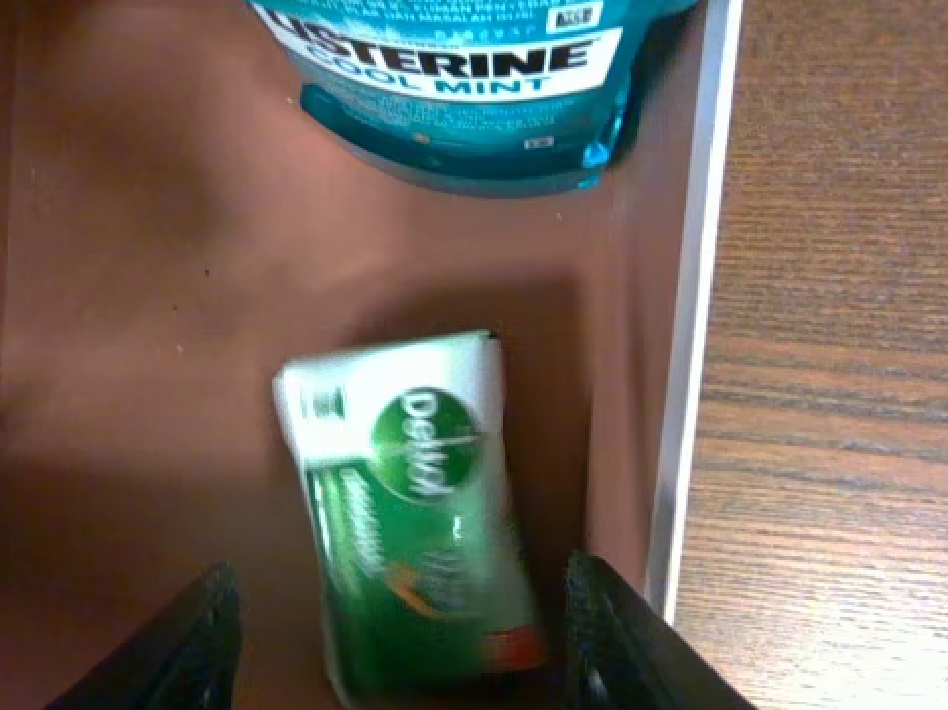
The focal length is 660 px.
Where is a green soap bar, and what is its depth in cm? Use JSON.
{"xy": [390, 408], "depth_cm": 17.5}
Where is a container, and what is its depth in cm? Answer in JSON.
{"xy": [61, 230], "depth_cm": 21.7}
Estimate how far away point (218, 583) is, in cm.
8.6
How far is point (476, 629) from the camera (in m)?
0.179
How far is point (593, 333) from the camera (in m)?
0.184
